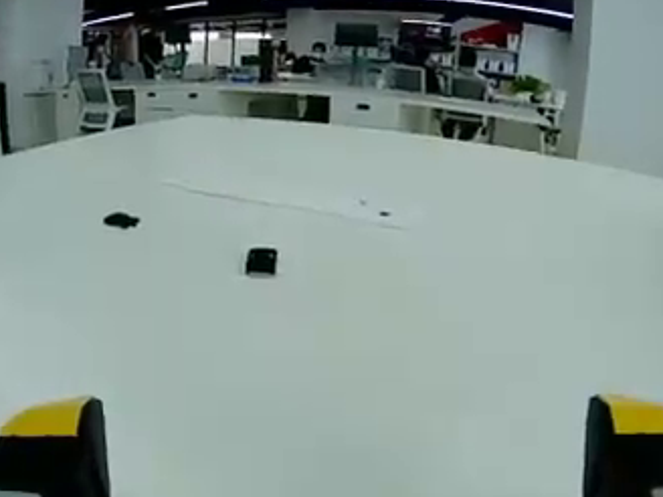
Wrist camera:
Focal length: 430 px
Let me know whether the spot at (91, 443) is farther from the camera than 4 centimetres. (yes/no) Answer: yes
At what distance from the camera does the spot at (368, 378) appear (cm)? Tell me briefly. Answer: Roughly 20.0 centimetres.
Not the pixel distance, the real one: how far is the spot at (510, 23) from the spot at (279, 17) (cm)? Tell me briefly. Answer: About 292.3 centimetres.
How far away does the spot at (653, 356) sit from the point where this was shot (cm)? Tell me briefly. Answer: Depth: 20.4 centimetres.
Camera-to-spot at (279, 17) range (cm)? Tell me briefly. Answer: It's about 473.8 centimetres away.
